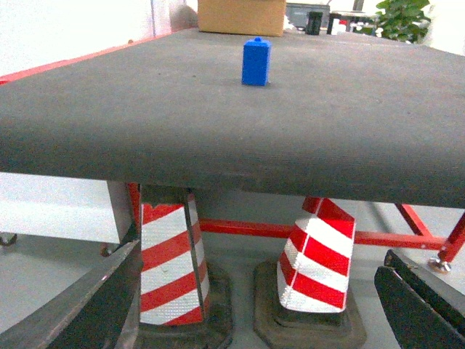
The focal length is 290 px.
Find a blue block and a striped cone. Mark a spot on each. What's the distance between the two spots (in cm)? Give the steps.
Blue block: pixel (257, 49), depth ≈ 52.6 cm
Striped cone: pixel (314, 265), depth ≈ 82.6 cm
Offset across the image ≈ 51.4 cm
Depth offset = 82.6 - 52.6 = 30.0 cm
Total distance = sqrt(offset across the image^2 + depth offset^2) = sqrt(51.4^2 + 30.0^2) = 59.5 cm
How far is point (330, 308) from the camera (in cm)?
89.1
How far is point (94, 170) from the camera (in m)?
0.385
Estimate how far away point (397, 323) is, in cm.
9.0
